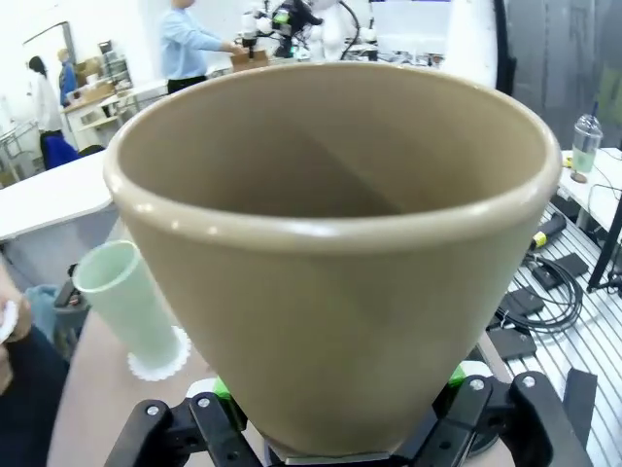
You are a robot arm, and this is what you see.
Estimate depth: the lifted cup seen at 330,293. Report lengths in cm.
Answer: ~4.4 cm
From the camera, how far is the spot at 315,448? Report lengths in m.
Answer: ~0.089 m
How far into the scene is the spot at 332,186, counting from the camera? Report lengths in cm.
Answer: ~11.4 cm
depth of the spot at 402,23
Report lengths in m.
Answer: ~1.905 m
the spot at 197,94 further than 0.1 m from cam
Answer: no
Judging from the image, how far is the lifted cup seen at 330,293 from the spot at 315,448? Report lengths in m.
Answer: ~0.071 m
